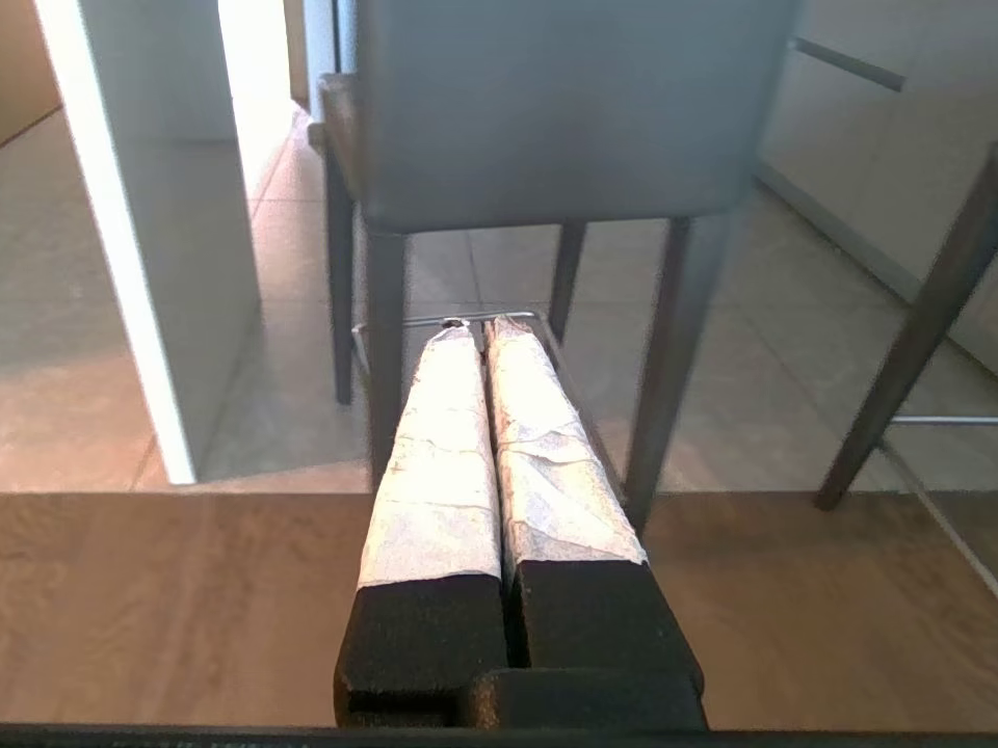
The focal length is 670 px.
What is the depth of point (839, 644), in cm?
85.8
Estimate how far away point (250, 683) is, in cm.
80.0
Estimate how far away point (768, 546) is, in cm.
98.2
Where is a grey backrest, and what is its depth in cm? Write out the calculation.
Location: (558, 110)
Edges: (359, 116), (765, 116)
Size in pixels = 765 - 359 = 406 px
Actual size ≈ 35.3 cm
Distance = focal length × actual size / size in pixels = 670 × 35.3 / 406 = 58.3 cm
